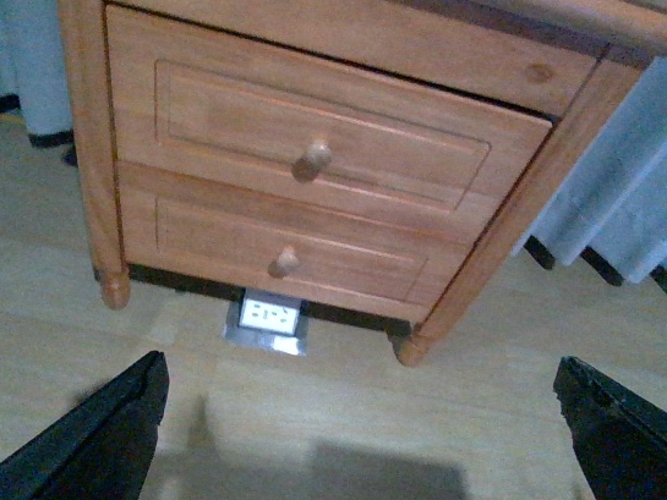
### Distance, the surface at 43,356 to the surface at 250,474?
That's roughly 11 in.

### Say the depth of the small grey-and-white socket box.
The camera is 26 in from the small grey-and-white socket box.

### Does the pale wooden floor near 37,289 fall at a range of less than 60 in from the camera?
Yes

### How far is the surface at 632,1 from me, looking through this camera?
It's 13 in away.

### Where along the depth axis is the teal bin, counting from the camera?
This image doesn't seem to have a teal bin in it.

